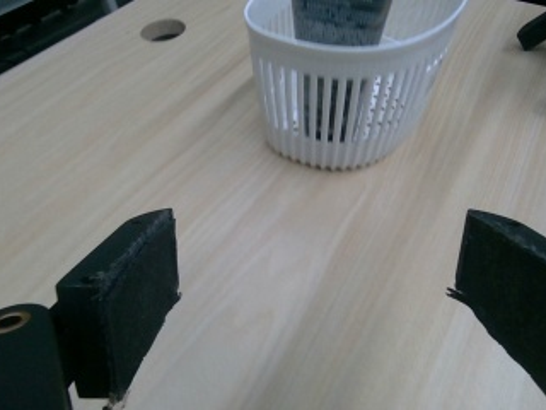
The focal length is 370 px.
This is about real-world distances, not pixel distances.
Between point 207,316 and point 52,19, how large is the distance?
7.241 feet

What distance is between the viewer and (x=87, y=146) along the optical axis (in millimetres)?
307

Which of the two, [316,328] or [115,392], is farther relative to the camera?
[316,328]

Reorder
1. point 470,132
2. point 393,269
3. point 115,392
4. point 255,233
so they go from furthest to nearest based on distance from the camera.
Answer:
point 470,132, point 255,233, point 393,269, point 115,392

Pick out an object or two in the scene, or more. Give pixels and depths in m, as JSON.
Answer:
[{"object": "basket", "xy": [350, 84], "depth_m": 0.209}]

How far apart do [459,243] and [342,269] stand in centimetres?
7.9

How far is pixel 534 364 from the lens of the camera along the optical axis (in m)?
0.072

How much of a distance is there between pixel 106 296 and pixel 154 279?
0.020 metres

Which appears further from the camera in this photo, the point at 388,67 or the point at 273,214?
the point at 273,214

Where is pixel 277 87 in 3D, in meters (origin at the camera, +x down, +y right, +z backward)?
(-0.072, 0.003, -0.230)

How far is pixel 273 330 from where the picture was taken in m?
0.208

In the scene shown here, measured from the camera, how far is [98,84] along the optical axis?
358mm

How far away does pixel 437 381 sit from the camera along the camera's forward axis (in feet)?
0.613

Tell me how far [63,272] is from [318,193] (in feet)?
0.569

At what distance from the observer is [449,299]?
0.211 metres

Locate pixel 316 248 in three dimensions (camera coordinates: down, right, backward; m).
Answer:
(0.028, 0.028, -0.237)

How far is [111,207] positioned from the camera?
26.7cm

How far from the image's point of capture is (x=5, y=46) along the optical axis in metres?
1.737
